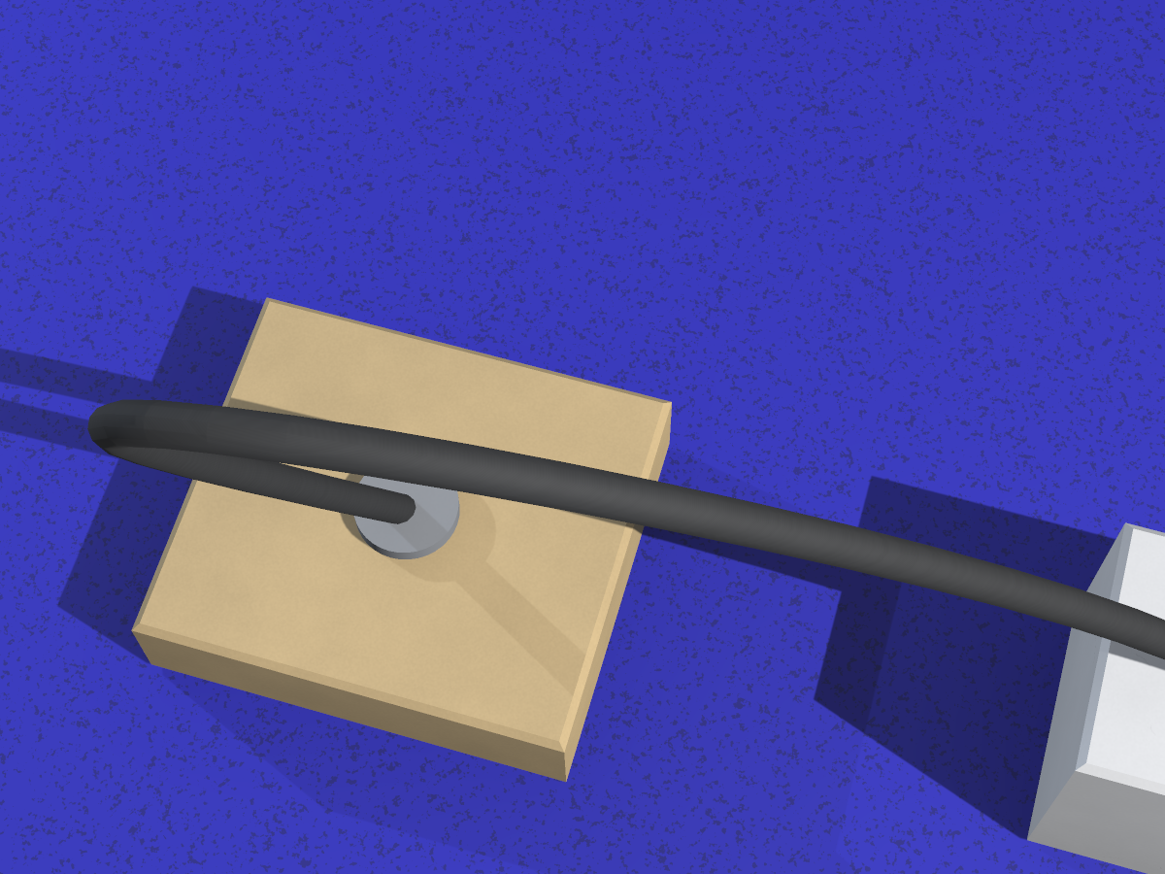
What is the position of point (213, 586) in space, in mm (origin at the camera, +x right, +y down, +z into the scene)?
(-101, 41, 588)

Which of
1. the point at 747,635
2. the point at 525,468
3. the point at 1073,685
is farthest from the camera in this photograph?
the point at 747,635

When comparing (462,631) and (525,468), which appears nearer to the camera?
(525,468)

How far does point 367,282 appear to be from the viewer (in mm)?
665

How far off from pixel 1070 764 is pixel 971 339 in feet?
0.53

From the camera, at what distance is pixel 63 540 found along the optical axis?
24.76 inches

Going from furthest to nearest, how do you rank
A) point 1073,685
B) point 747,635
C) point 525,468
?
point 747,635
point 1073,685
point 525,468

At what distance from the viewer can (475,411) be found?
61.0 cm

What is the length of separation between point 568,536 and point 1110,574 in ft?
0.48

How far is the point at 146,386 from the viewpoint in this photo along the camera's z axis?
0.65m

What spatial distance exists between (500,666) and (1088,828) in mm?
161

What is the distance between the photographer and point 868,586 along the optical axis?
2.034ft

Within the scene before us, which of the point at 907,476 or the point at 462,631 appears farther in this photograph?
the point at 907,476

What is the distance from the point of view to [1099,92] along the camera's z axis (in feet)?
2.27

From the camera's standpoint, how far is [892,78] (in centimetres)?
69.5

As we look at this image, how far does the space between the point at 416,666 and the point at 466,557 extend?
0.111 feet

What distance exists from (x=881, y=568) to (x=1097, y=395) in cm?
24.2

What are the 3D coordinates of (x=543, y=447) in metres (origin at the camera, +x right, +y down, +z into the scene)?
(-0.011, 0.003, 0.605)

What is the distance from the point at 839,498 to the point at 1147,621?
15.8 cm

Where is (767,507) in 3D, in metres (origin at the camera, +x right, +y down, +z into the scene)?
(0.035, 0.013, 0.411)

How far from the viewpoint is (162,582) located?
0.59 metres

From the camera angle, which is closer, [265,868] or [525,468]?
[525,468]

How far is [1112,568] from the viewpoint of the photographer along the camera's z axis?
55.6 centimetres
